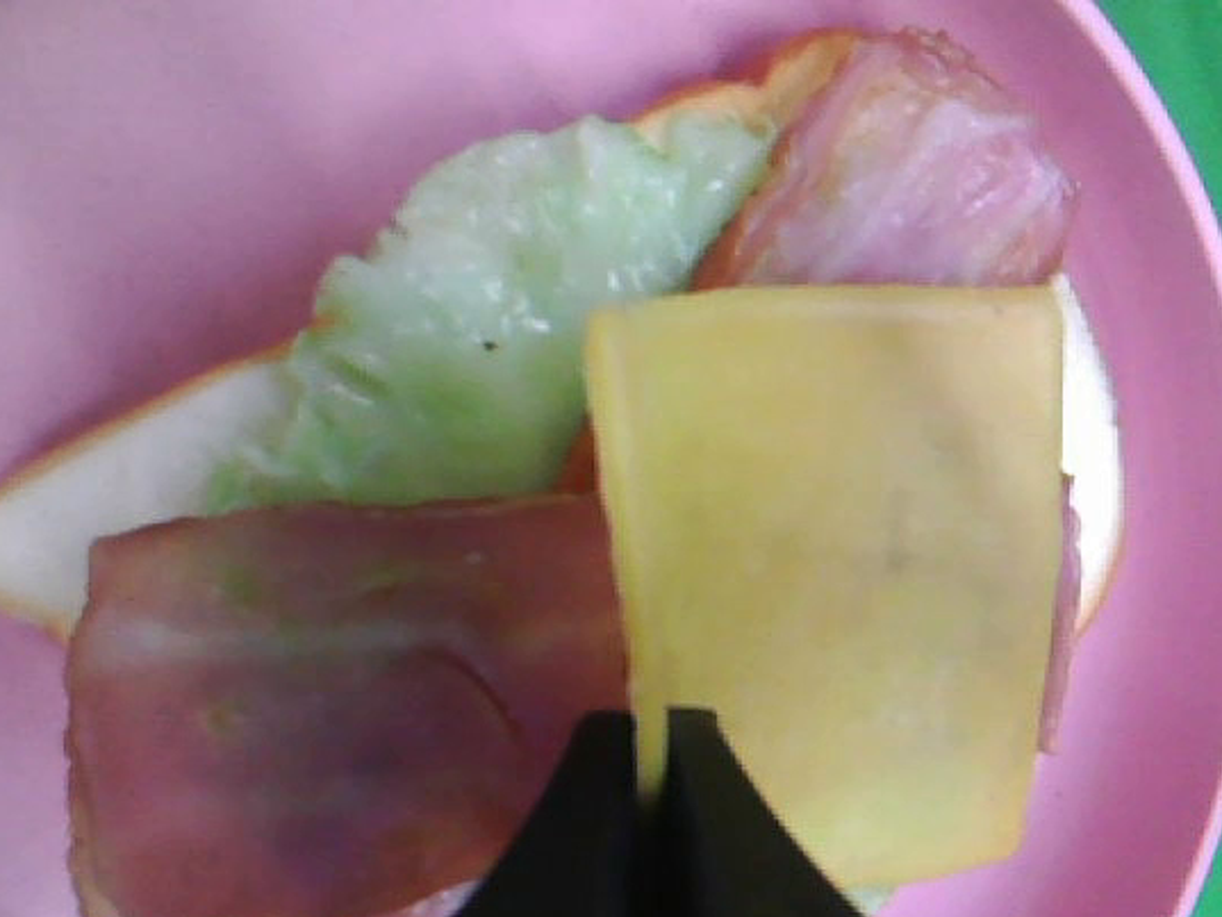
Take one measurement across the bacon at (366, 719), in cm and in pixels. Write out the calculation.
Actual size ≈ 5.0 cm
Edge pixels: (68, 733), (591, 709)
Size in pixels = √((591 − 68)² + (733 − 709)²) = 524 px
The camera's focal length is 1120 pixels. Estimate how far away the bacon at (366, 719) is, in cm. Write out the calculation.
Distance = focal length × actual size / size in pixels = 1120 × 5.0 / 524 = 10.7 cm
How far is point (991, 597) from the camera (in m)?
0.143
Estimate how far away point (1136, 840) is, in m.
0.182
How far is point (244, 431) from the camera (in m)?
0.120
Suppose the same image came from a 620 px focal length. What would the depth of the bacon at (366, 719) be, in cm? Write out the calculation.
Distance = focal length × actual size / size in pixels = 620 × 5.0 / 524 = 5.9 cm
